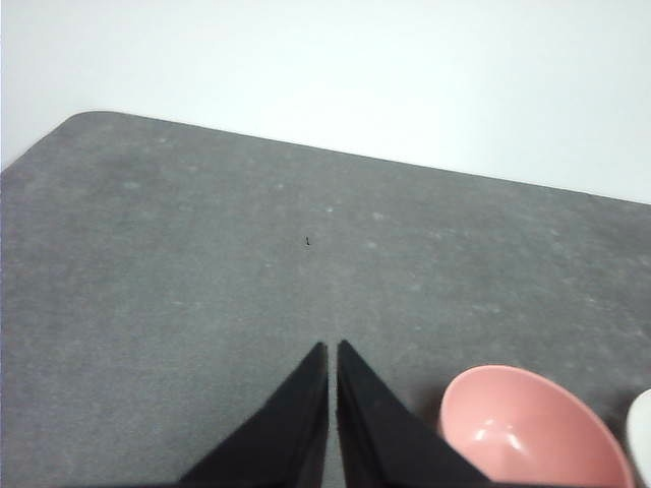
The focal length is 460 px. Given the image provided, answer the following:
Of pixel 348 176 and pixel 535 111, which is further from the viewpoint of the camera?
pixel 535 111

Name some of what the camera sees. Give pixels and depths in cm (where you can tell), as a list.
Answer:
- red bowl (531, 430): 34.0 cm
- white plate (641, 438)

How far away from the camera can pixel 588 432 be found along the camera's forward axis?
317mm

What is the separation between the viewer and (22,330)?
13.52 inches

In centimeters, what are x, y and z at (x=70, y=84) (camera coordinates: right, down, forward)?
(-37.6, -23.0, 66.6)

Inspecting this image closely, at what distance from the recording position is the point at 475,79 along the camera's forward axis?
69.2 cm

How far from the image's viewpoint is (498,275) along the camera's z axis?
21.48 inches

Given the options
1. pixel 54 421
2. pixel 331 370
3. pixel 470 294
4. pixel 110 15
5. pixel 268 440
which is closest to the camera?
pixel 268 440

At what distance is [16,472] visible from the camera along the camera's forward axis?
0.865 ft

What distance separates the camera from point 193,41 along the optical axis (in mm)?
641

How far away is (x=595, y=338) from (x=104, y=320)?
471 millimetres

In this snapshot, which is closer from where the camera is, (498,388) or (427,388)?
(498,388)

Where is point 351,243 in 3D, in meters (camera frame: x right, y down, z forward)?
(0.021, -0.001, 0.534)

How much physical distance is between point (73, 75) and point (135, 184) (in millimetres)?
248

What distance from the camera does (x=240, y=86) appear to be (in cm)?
68.0

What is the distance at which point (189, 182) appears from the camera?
1.875 feet

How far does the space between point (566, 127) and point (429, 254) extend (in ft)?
1.242

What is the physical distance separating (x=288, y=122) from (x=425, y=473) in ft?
2.261
